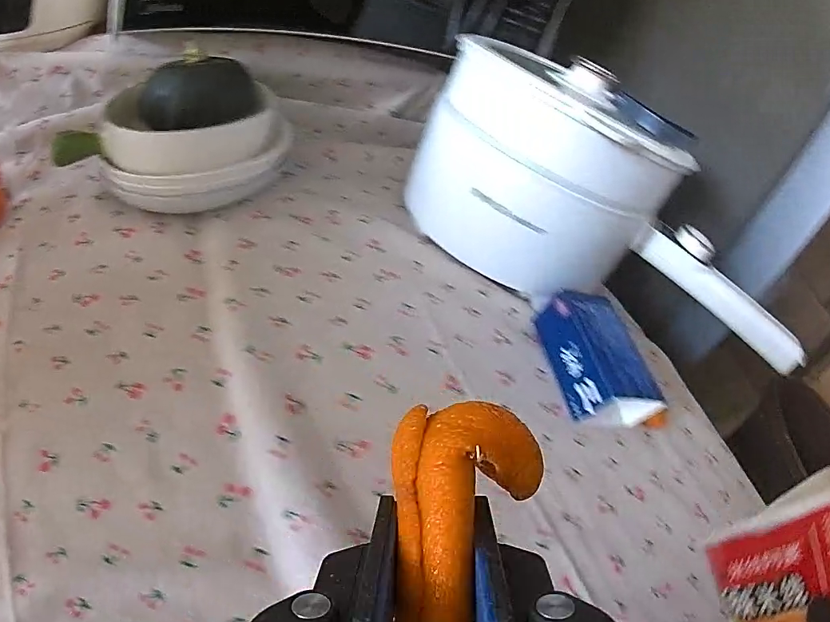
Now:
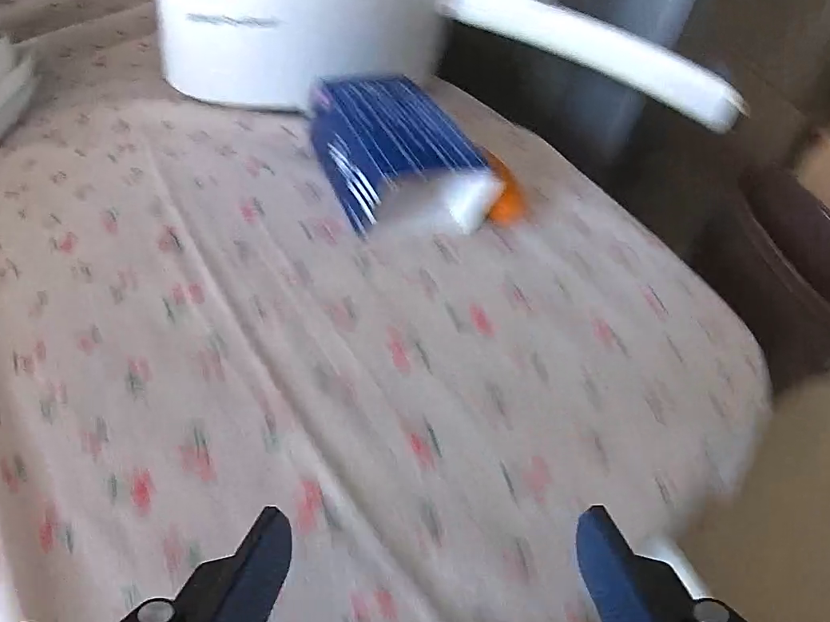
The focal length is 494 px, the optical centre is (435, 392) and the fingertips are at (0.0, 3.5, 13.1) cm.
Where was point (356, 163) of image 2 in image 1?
[588, 374]
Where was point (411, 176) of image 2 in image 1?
[622, 396]
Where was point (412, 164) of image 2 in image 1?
[626, 389]
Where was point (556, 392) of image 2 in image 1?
[676, 545]
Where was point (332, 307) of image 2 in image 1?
[567, 470]
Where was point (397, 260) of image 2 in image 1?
[596, 443]
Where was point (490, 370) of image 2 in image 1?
[646, 527]
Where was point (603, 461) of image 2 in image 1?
[698, 593]
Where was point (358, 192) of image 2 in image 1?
[582, 391]
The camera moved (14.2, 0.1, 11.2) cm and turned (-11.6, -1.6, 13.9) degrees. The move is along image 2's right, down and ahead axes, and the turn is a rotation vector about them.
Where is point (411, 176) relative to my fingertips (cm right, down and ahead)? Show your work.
In image 1: (622, 396)
Lens distortion: too large to triangulate
Estimated depth ~ 20.5 cm
Right of the camera ~ -1.1 cm
Down from the camera ~ -9.7 cm
From the fingertips = (right, down, depth) - fingertips = (-1.1, -9.7, 20.5) - (0.0, 3.5, 13.1) = (-1.1, -13.2, 7.4) cm
Would closing now pinch that exact spot? no
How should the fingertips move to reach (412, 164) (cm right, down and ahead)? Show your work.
In image 1: (626, 389)
Lens distortion: too large to triangulate
Estimated depth ~ 20.8 cm
Right of the camera ~ -1.1 cm
Down from the camera ~ -10.4 cm
From the fingertips = (right, down, depth) - fingertips = (-1.1, -10.4, 20.8) - (0.0, 3.5, 13.1) = (-1.1, -13.9, 7.7) cm
Would closing now pinch that exact spot? no
